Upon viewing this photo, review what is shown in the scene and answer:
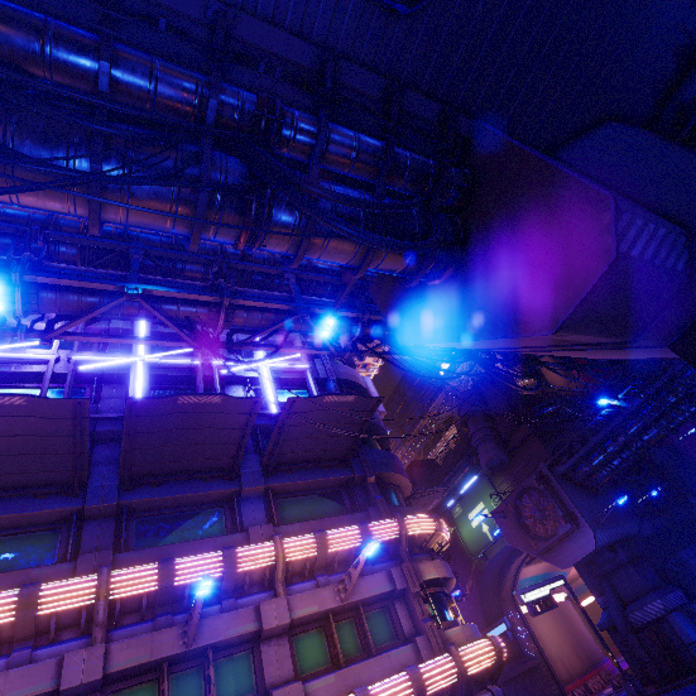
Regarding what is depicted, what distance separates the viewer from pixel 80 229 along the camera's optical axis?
12.9 m

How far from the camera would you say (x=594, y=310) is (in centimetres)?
741

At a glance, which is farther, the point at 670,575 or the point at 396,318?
the point at 670,575

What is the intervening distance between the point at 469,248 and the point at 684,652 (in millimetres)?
30672

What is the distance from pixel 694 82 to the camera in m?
10.3

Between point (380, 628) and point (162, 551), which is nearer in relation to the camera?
point (162, 551)

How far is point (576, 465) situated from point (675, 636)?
10.7m

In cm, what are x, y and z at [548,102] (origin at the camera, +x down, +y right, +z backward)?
(-631, 517, -989)

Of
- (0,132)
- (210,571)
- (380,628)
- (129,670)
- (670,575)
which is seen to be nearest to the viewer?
(0,132)

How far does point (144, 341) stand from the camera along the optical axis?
502 inches

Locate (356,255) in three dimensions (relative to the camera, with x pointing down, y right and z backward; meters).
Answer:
(-2.04, 0.21, -8.75)

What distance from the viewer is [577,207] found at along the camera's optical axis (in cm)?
706

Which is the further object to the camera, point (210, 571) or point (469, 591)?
point (469, 591)

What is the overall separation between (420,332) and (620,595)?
29.9m

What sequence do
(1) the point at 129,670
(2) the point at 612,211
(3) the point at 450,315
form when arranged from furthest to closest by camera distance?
(1) the point at 129,670
(3) the point at 450,315
(2) the point at 612,211

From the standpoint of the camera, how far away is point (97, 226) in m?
6.65

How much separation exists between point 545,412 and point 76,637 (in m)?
41.1

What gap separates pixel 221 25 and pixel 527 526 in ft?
114

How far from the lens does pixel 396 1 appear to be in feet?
22.7

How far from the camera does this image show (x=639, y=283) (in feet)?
23.9

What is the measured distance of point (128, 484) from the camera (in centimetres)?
1448

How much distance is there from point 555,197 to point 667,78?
7261mm

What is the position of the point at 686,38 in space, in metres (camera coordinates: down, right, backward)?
(-8.07, 8.82, -9.79)
